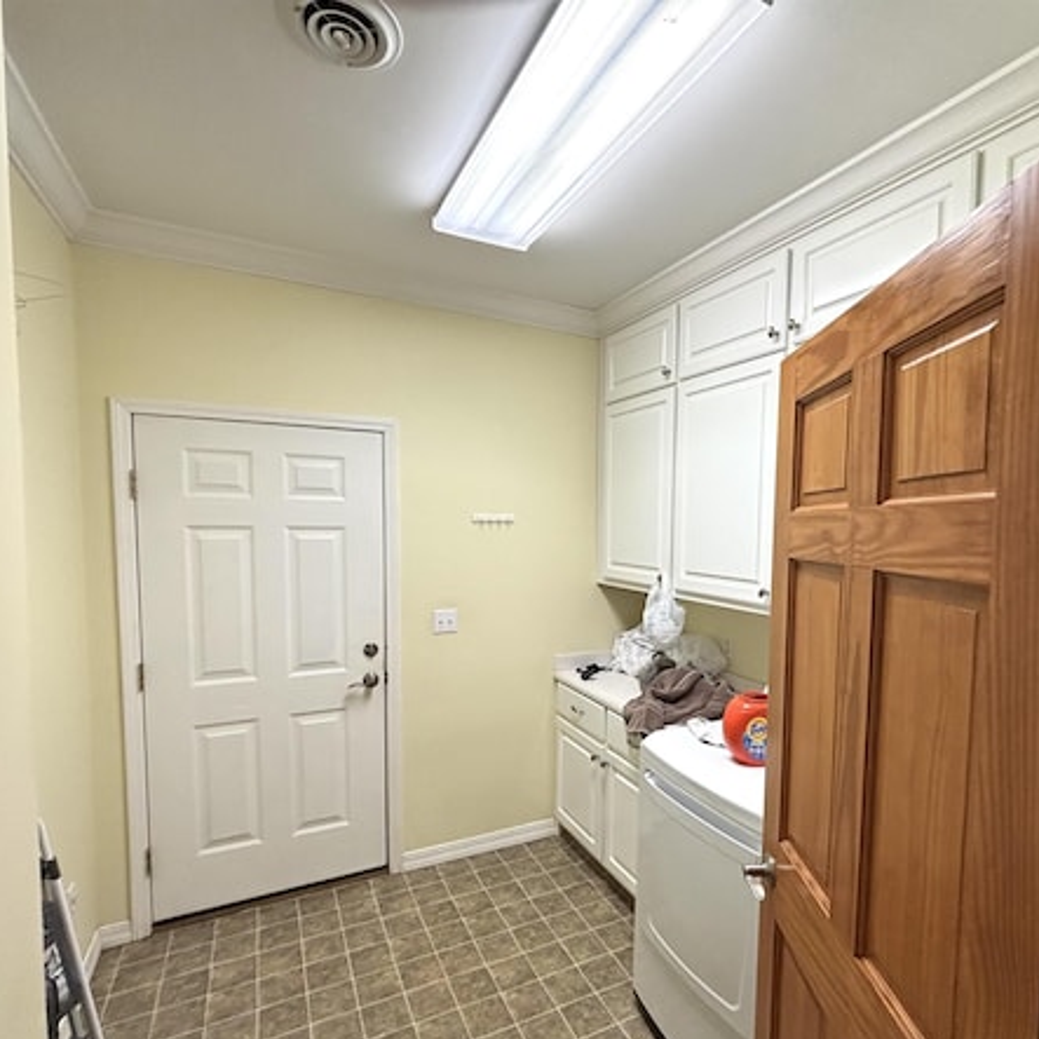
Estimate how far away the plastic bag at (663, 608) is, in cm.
250.4
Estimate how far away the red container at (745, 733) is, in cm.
172.5
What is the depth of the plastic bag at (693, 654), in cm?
262.4
